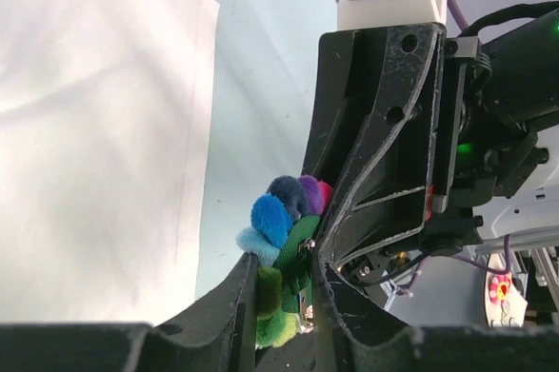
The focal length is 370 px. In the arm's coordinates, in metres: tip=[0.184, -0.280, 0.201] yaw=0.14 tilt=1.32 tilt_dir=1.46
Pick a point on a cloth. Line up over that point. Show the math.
Cloth: at (98, 70)
Spot straight below the gripper: (286, 260)
Gap right in the image ≈ -0.042 m
Gap up in the image ≈ 0.186 m
Image right, in the arm's axes = (cos(yaw), sin(yaw)) = (cos(0.14), sin(0.14)) = (0.990, 0.140)
Image up, in the arm's axes = (-sin(yaw), cos(yaw)) = (-0.140, 0.990)
Move = gap right × image right + gap up × image up = -0.042 × (0.990, 0.140) + 0.186 × (-0.140, 0.990) = (-0.068, 0.178) m
Goal = tip + move = (0.184, -0.280) + (-0.068, 0.178) = (0.116, -0.102) m
Length of the move = √((-0.068)² + 0.178²) = 0.191 m
Lined up to begin with (within 0.02 m)? 0.191 ≥ 0.02, so no
